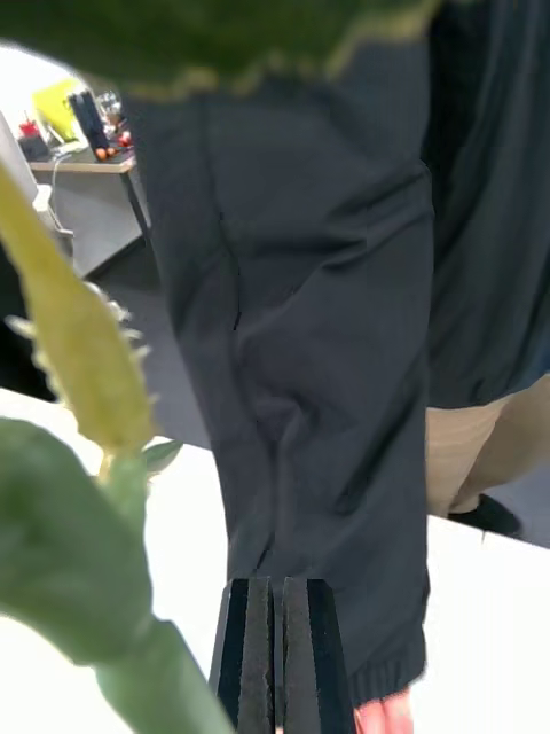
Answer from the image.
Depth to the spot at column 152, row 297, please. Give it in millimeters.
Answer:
Roughly 2277 millimeters.
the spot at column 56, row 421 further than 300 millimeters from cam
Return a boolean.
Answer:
True
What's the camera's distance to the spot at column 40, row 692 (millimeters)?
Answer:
Roughly 402 millimeters.
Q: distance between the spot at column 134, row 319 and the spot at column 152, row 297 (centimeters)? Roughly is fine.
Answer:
Roughly 18 centimeters.
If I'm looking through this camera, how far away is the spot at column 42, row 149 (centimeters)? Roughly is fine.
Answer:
Roughly 197 centimeters.
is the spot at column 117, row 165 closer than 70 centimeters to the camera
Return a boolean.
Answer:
False
